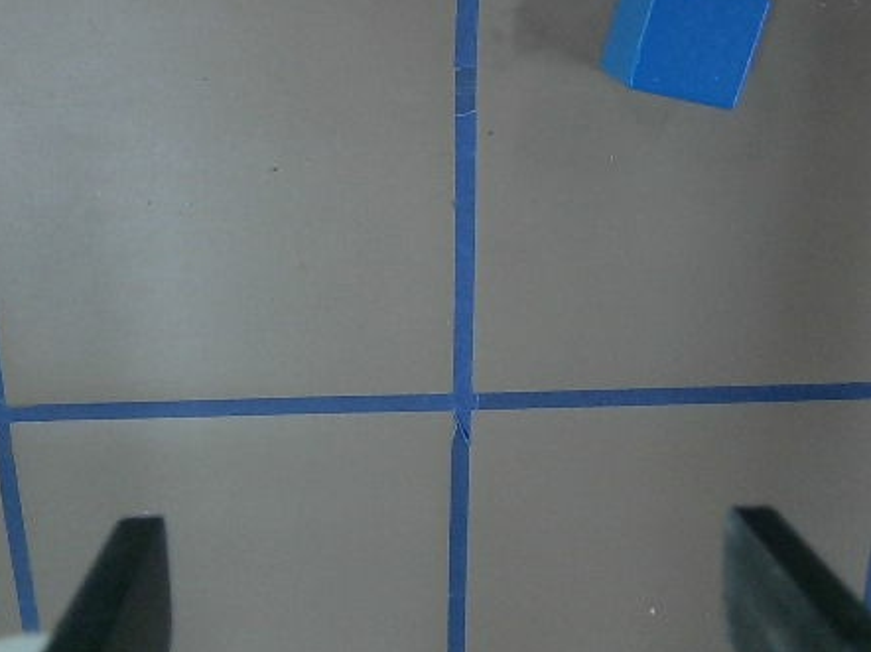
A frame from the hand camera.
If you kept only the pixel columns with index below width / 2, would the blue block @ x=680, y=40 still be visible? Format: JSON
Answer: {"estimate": "no"}
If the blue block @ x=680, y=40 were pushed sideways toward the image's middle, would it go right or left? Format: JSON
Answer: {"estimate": "left"}
